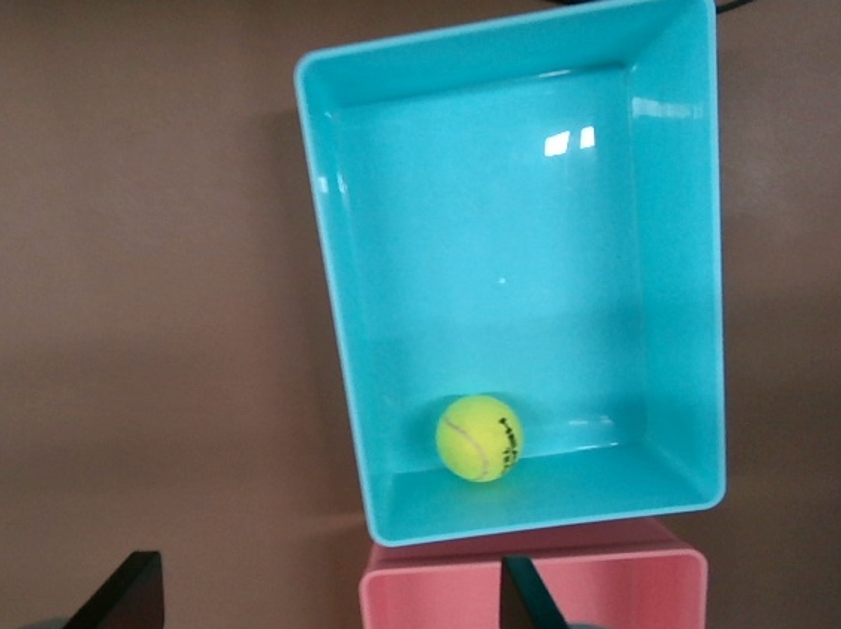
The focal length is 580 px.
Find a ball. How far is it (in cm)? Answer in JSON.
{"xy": [478, 430], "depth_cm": 42.2}
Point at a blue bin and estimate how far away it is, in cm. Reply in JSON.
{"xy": [514, 170], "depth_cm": 43.3}
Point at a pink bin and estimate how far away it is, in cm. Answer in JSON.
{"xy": [624, 576], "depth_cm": 49.9}
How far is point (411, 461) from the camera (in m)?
0.486
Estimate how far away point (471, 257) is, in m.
0.448
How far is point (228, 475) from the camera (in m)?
0.494
